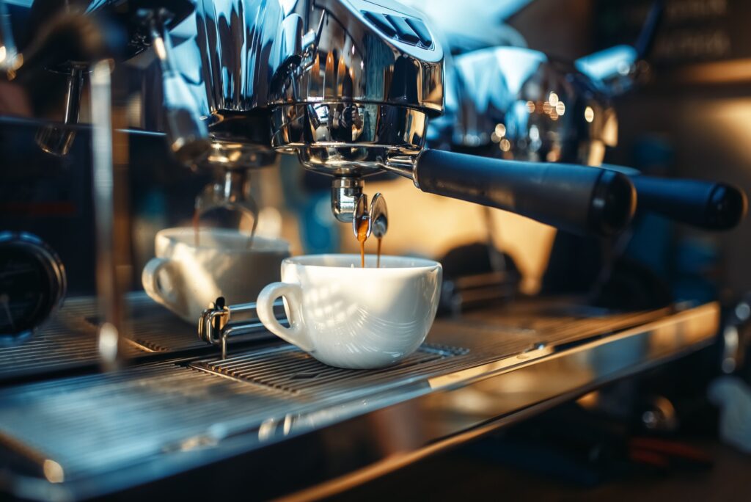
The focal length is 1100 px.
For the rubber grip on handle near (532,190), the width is 2.8 centimetres.
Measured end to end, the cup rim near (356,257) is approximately 9.5 centimetres.
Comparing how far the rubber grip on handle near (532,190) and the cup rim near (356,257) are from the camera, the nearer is the rubber grip on handle.
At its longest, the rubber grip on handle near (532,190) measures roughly 11.2 centimetres.
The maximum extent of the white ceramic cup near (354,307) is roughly 10.0 centimetres.
